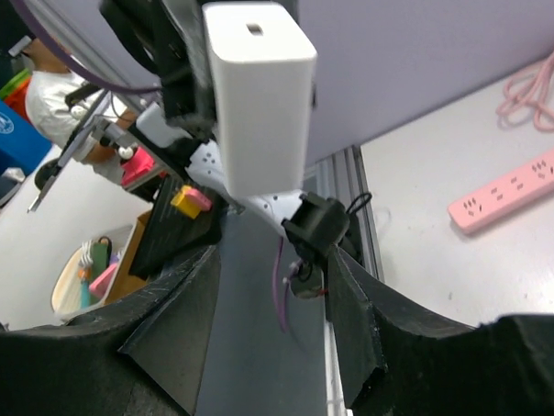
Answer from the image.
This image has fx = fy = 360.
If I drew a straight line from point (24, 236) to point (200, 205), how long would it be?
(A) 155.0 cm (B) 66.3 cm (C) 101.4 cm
A
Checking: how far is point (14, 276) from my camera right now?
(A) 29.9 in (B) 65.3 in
B
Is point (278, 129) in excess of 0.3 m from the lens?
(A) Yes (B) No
B
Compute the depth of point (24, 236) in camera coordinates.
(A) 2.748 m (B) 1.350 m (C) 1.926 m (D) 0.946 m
C
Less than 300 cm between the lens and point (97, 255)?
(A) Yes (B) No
A
